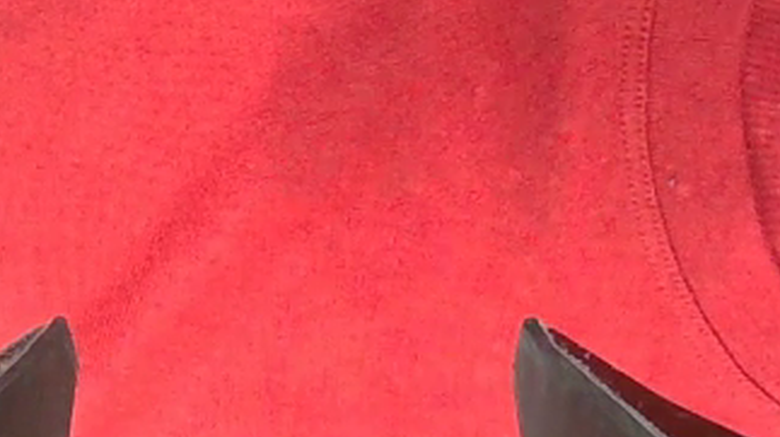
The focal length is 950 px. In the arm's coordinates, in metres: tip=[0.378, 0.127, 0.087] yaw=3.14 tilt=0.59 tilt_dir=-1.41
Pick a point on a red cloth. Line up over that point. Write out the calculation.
Red cloth: at (293, 13)
Going straight down, the gripper lands at: (326, 219)
Error right in the picture ≈ -0.008 m
Error up in the picture ≈ 0.047 m
Picture right, in the arm's axes = (cos(yaw), sin(yaw)) = (cos(3.14), sin(3.14)) = (-1.000, 0.002)
Picture up, in the arm's axes = (-sin(yaw), cos(yaw)) = (-0.002, -1.000)
Move = error right * picture right + error up * picture up = -0.008 * (-1.000, 0.002) + 0.047 * (-0.002, -1.000) = (0.008, -0.047) m
Target = tip + move = (0.378, 0.127) + (0.008, -0.047) = (0.386, 0.080) m
Length of the move = sqrt(0.008^2 + (-0.047)^2) = 0.048 m
Lined up to begin with (within 0.02 m)? 0.048 >= 0.02, so no
